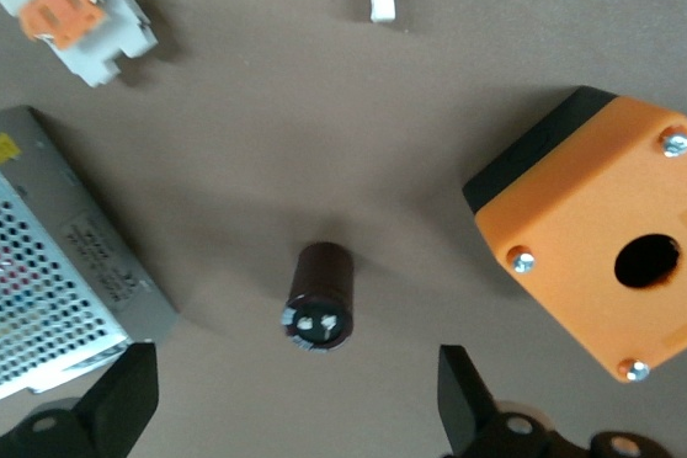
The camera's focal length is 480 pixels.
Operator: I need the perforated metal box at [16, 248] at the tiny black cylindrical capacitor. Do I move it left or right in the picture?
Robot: Right
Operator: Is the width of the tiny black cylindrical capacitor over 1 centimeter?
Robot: Yes
